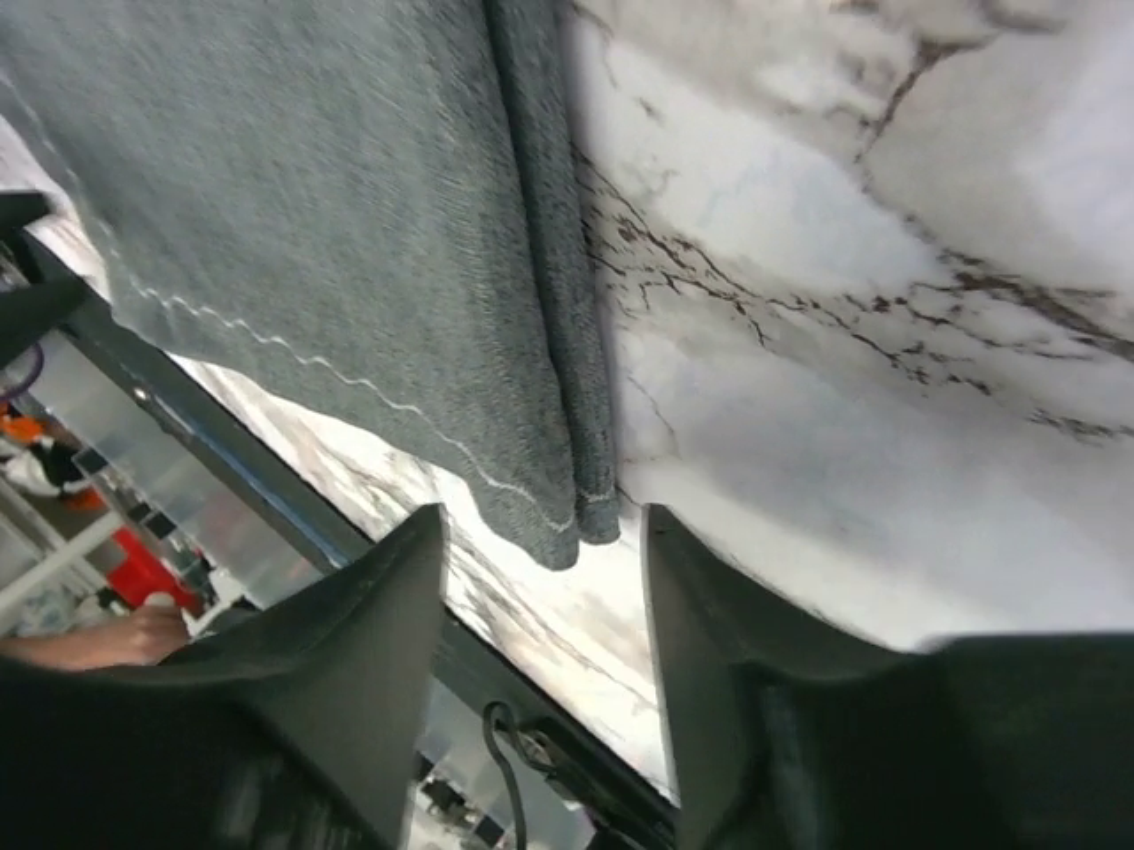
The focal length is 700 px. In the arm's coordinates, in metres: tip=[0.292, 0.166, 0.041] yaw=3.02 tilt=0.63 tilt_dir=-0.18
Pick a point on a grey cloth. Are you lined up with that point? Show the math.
Grey cloth: pixel (325, 195)
Going straight down, the gripper lands at: (590, 468)
Gap right in the picture ≈ -0.086 m
Gap up in the picture ≈ 0.036 m
Picture right, in the arm's axes = (cos(yaw), sin(yaw)) = (cos(3.02), sin(3.02)) = (-0.993, 0.121)
Picture up, in the arm's axes = (-sin(yaw), cos(yaw)) = (-0.121, -0.993)
Move = gap right * picture right + gap up * picture up = -0.086 * (-0.993, 0.121) + 0.036 * (-0.121, -0.993) = (0.081, -0.046) m
Goal = tip + move = (0.292, 0.166) + (0.081, -0.046) = (0.373, 0.120) m
Distance to move = sqrt(0.081^2 + (-0.046)^2) = 0.093 m
Lined up (within 0.02 m)? 0.093 >= 0.02, so no
